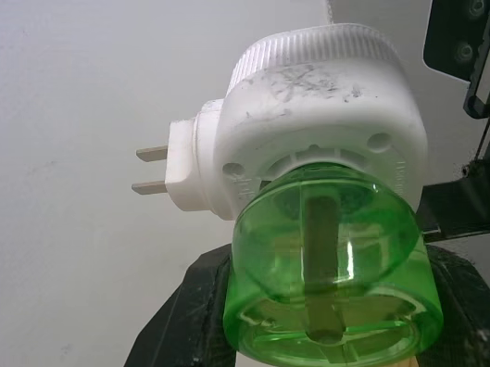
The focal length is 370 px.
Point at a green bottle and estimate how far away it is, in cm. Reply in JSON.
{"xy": [332, 287], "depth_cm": 6.2}
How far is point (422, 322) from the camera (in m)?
0.068
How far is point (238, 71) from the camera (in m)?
0.089
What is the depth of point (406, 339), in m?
0.071
